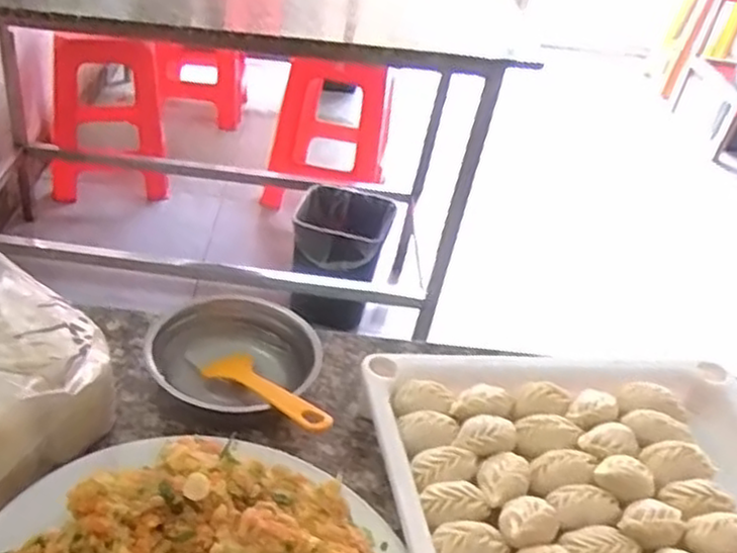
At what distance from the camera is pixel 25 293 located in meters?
0.425

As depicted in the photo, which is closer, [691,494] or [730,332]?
[691,494]

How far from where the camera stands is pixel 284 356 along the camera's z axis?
1.729 feet

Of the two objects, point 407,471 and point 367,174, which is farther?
point 367,174

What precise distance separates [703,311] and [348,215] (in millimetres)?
1055

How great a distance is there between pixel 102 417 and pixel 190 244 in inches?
71.67

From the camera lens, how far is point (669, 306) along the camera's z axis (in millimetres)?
2199

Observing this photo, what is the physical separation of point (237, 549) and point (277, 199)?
1947mm

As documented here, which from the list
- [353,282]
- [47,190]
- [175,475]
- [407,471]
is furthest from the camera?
[47,190]

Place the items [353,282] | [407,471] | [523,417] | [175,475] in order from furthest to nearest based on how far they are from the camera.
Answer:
1. [353,282]
2. [523,417]
3. [407,471]
4. [175,475]

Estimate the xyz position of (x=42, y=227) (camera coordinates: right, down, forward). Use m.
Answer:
(-0.986, -0.151, 2.095)

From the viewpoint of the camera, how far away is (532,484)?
457 mm

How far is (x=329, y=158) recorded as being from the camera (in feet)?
8.093

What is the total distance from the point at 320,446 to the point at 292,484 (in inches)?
3.05

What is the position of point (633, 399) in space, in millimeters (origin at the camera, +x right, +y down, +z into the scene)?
(174, 86, 526)

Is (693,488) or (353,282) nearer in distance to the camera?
(693,488)

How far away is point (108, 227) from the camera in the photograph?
7.082 feet

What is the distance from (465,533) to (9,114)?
5.950 ft

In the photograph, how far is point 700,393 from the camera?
55.3 centimetres

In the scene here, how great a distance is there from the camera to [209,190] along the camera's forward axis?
2.200m

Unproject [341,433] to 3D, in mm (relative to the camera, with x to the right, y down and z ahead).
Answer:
(-21, 110, 507)

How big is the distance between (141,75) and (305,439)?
182.0cm

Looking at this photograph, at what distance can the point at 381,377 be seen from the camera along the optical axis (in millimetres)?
489
